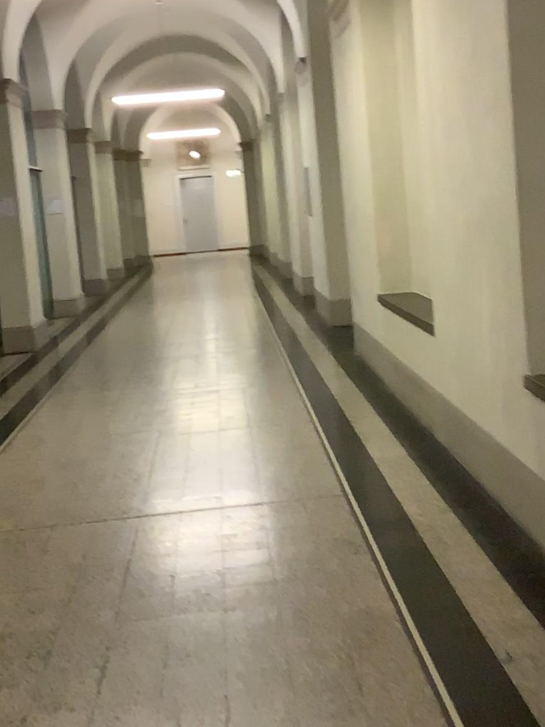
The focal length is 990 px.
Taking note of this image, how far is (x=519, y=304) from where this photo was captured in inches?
155

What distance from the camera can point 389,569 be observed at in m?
3.94

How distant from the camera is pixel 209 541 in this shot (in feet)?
14.4

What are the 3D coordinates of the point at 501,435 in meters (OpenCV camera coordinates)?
(1.01, 0.31, 4.43)

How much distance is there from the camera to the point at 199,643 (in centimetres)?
343

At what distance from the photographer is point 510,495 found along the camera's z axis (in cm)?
442

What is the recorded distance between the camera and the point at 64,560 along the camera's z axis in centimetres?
433

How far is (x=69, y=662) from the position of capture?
11.1 ft

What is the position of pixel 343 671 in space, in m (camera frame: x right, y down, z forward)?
(0.22, 0.95, 3.17)

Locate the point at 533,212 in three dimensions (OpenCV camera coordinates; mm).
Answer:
(1021, -592, 3828)

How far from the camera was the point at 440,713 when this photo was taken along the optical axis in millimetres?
2882

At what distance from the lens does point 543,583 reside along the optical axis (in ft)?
12.2
